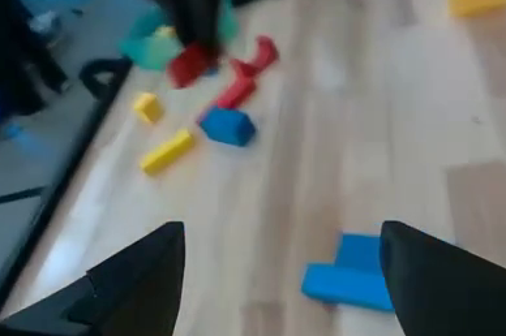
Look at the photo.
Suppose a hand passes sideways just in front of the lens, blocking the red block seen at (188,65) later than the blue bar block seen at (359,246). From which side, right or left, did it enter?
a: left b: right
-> b: right
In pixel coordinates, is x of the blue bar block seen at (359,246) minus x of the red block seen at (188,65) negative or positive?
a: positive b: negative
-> a: positive
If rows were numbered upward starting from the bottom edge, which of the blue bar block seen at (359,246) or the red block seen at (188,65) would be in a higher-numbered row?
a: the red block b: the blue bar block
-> a: the red block
